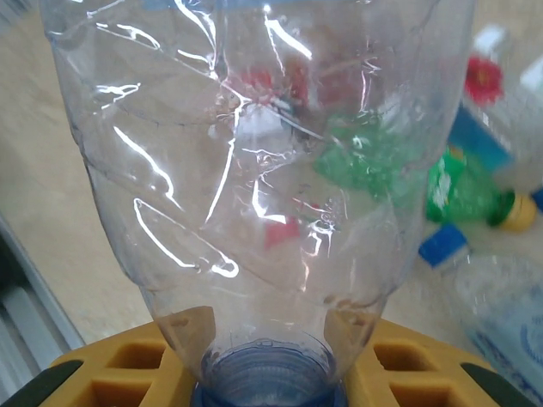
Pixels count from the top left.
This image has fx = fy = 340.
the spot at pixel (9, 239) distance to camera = 0.34m
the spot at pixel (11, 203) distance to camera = 0.36m
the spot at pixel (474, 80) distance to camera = 0.26m
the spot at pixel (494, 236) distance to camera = 0.27m
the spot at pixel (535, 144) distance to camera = 0.24m
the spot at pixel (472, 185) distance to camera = 0.24m
